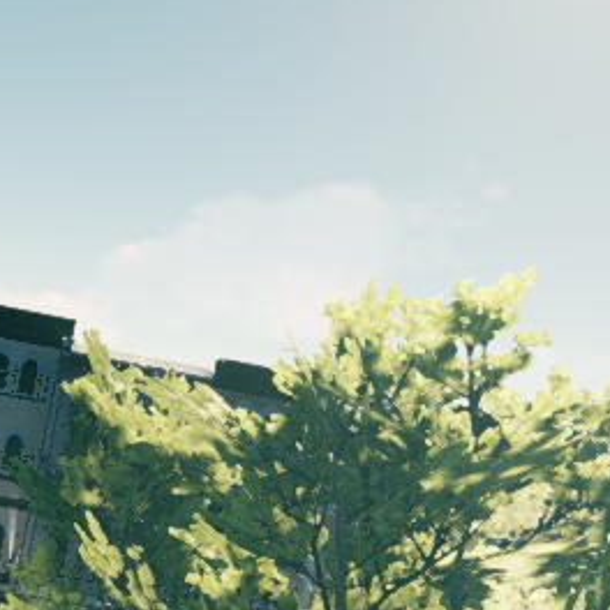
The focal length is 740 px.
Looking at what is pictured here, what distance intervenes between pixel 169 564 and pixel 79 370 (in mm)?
7476

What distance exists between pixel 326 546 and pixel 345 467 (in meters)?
13.6

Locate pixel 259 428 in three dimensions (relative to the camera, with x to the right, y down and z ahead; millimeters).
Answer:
(-582, 1442, 8541)

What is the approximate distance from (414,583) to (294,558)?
194 centimetres

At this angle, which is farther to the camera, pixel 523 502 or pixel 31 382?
pixel 31 382

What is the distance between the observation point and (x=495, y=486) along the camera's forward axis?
7.91 meters

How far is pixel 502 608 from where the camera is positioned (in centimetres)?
930

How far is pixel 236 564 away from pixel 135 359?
50.5 feet

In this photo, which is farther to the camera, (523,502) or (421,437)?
(523,502)

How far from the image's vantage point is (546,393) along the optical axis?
7976 millimetres

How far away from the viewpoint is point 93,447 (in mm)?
17260

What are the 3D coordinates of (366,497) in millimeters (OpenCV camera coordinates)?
(605, 2216, 8692)

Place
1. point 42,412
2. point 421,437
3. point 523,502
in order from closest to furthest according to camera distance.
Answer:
point 421,437, point 523,502, point 42,412

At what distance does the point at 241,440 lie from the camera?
8.13m

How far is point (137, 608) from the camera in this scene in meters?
8.02

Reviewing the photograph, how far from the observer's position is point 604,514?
894 centimetres

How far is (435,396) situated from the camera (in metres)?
8.07

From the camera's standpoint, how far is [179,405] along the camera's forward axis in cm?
791

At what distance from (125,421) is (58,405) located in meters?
6.52

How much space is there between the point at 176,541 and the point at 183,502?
2.18 meters

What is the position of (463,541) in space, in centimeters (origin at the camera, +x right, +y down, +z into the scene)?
(149, 241, 792)

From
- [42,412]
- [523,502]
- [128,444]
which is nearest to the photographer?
[523,502]

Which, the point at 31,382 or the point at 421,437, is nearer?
the point at 421,437
